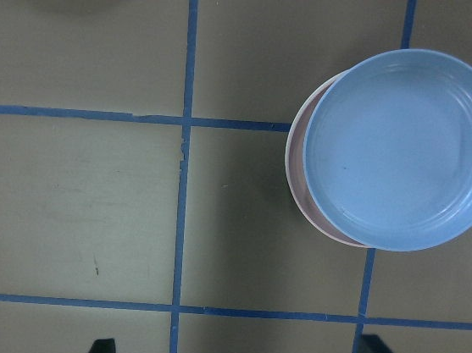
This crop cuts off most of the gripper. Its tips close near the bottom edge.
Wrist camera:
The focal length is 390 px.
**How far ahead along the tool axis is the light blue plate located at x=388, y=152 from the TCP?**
264 millimeters

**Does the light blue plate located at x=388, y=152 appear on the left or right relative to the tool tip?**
Right

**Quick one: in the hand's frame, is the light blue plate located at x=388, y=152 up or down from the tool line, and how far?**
Up 85 millimeters

